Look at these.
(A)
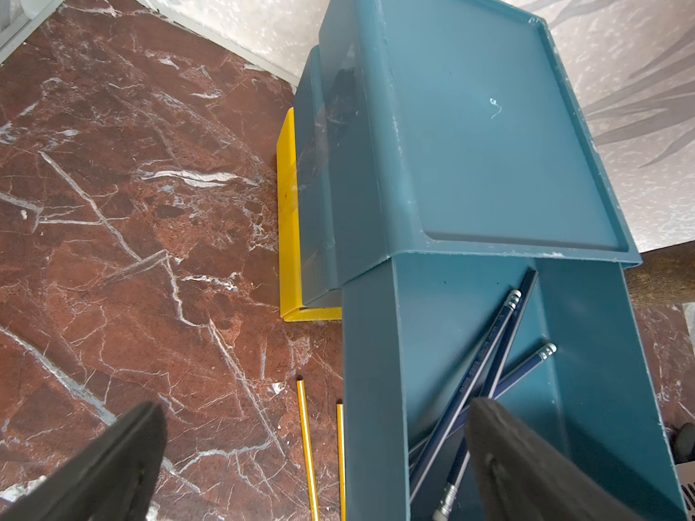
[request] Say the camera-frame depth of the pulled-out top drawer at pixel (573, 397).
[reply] 234mm.
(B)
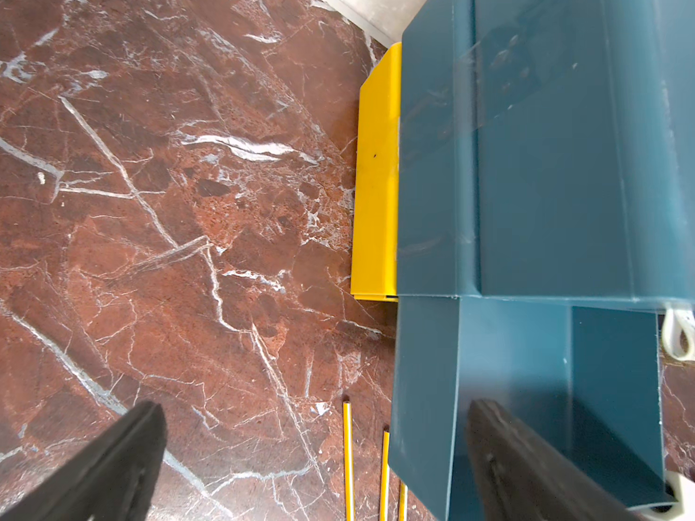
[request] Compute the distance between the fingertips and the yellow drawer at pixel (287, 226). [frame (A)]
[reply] 246mm.
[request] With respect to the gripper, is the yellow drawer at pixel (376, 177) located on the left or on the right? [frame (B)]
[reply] Right.
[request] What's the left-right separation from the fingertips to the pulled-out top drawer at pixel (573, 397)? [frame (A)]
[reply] 192mm to the right.
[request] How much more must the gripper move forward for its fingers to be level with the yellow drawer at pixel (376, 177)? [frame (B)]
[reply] 200mm.
